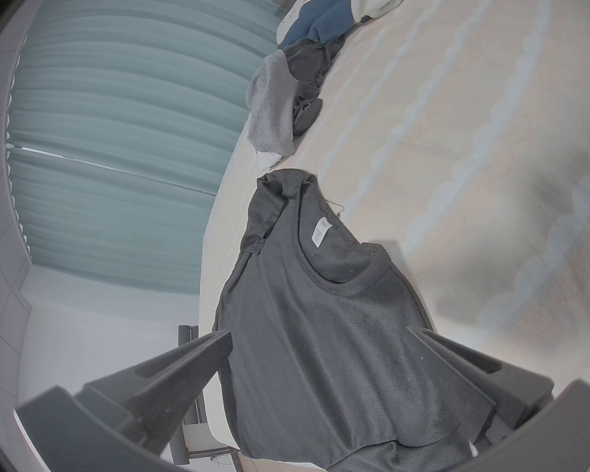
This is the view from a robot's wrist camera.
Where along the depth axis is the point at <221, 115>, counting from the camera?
Approx. 124.7 centimetres.
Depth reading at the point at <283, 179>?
Approx. 29.3 centimetres.
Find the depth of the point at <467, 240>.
Approx. 8.8 centimetres.
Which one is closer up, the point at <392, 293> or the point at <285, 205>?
The point at <392, 293>.
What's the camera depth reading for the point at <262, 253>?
Approx. 33.6 centimetres.
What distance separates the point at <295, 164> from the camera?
Approx. 30.5 centimetres.
